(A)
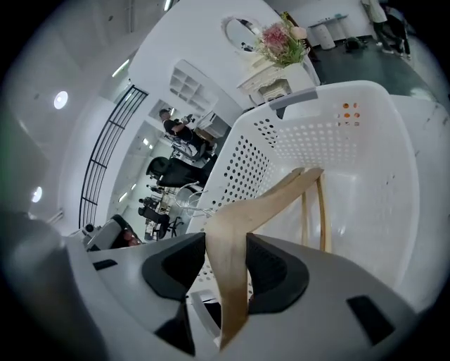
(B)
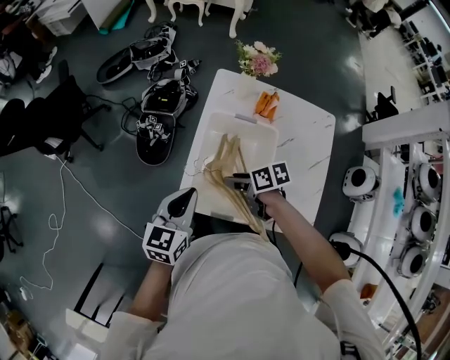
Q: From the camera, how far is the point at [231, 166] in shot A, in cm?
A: 23.0
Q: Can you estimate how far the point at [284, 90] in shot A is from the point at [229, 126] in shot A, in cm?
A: 179.3
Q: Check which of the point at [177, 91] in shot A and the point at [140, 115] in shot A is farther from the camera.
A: point at [140, 115] in shot A
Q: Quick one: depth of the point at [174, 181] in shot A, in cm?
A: 115.9
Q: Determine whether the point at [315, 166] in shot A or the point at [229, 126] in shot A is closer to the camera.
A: point at [315, 166] in shot A
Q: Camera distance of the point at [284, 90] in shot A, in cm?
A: 106.7
